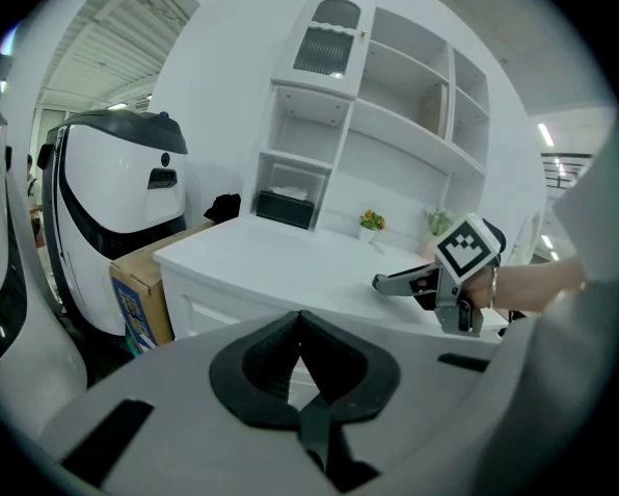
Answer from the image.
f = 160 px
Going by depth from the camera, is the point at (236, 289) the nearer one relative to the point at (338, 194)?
yes
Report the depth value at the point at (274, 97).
39.2 cm
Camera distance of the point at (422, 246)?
76.6 cm
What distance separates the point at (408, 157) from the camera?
66.8 cm
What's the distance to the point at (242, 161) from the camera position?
68.9 cm
